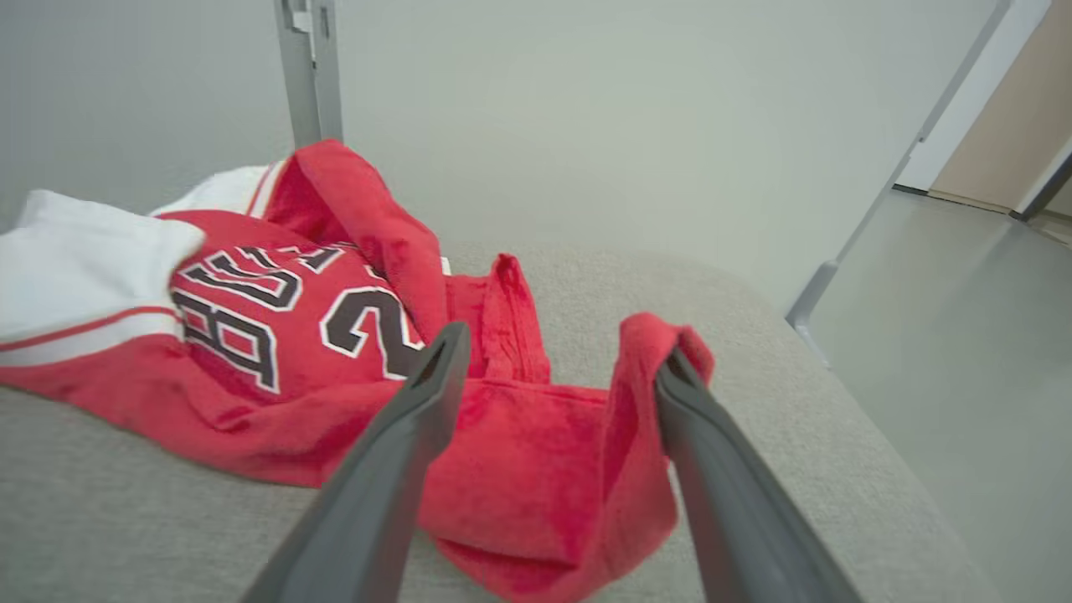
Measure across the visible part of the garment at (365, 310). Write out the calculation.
Real size ≈ 15.7 cm
Edge pixels: (292, 483), (407, 214)
Size in pixels = √((407 - 292)² + (483 - 214)²) = 293 px
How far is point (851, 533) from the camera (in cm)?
20.5
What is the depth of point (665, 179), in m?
0.713
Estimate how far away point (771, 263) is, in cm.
84.7
